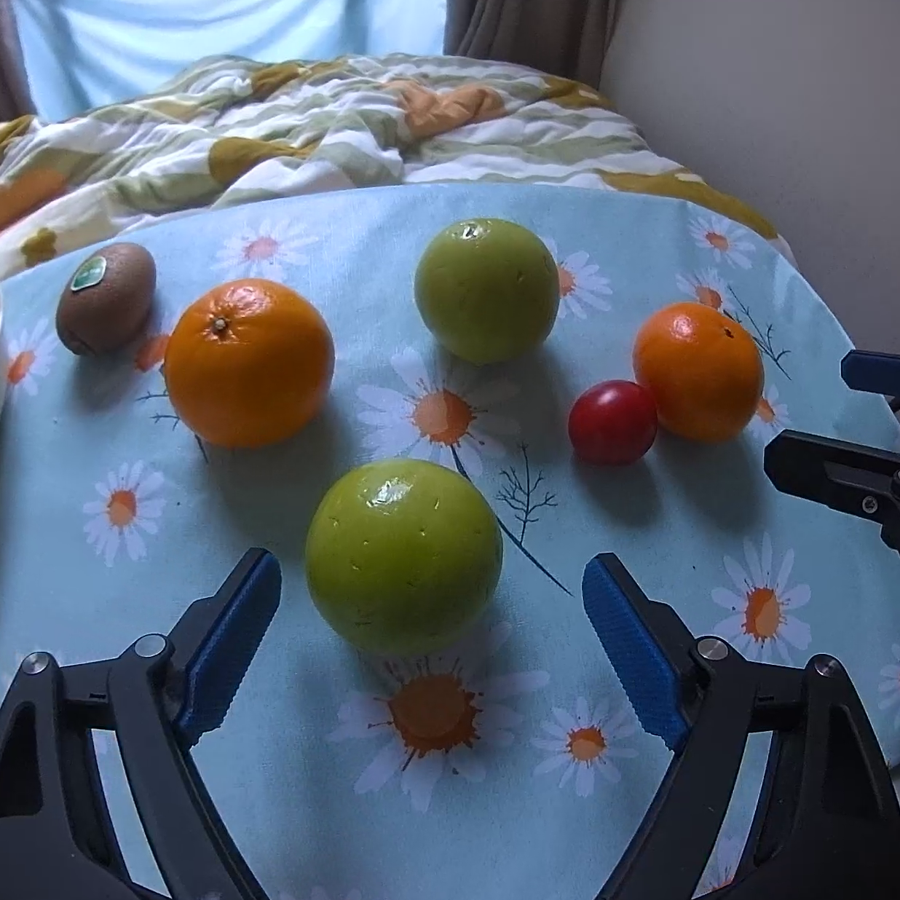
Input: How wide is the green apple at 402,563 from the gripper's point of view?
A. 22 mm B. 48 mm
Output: B
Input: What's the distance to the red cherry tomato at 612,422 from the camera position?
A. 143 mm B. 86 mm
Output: A
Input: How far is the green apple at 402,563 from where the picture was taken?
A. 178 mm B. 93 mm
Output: B
